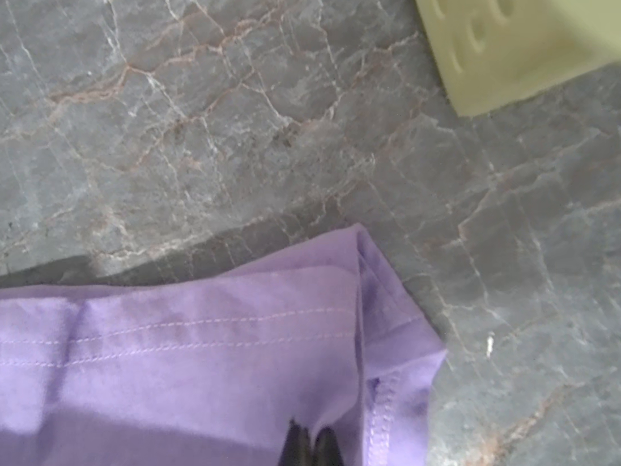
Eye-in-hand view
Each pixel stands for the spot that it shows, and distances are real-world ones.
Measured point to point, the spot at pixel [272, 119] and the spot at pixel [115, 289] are 0.08m apart.
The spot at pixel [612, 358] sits 0.13m from the camera.
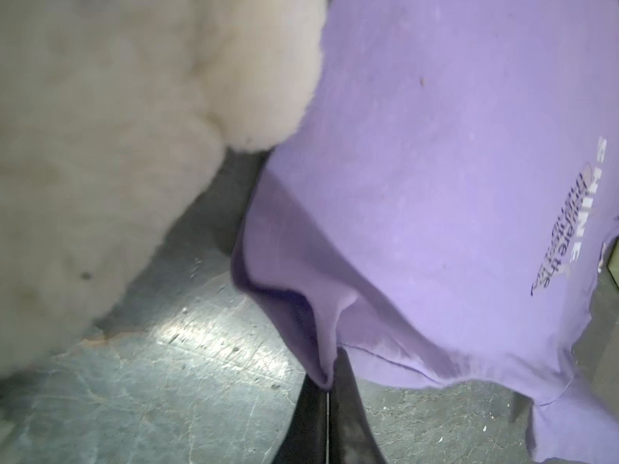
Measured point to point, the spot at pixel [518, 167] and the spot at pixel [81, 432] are 0.29m apart.
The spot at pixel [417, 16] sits 0.11m from the camera.
